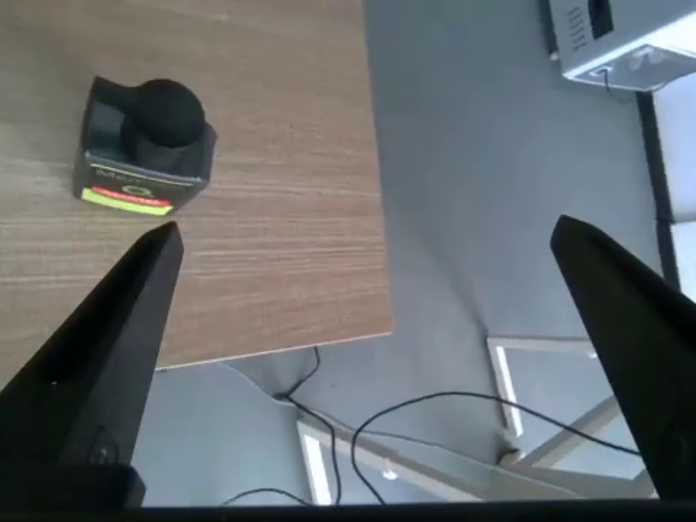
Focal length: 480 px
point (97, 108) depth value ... 22.0 centimeters.
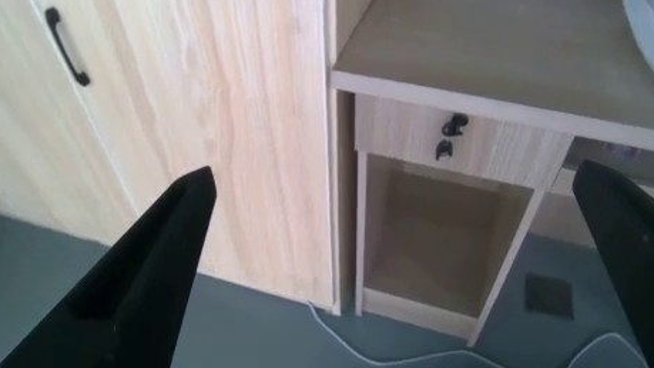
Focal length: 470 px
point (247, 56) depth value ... 57.3 centimeters.
